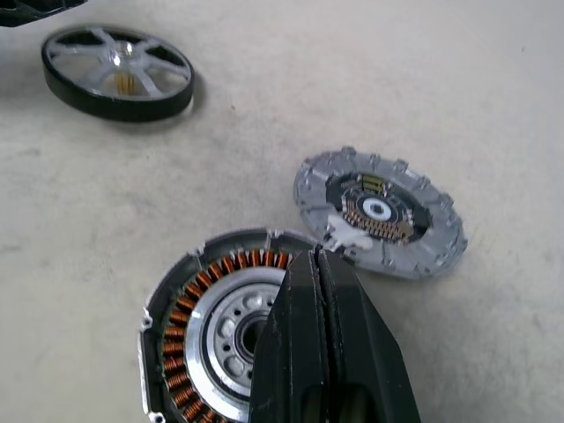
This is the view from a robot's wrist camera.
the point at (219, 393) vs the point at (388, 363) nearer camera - the point at (388, 363)
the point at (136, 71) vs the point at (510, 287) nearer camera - the point at (510, 287)
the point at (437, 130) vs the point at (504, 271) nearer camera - the point at (504, 271)
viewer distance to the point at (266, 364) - 64 mm
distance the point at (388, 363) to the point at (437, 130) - 191 mm
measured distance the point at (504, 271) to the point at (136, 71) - 218 mm
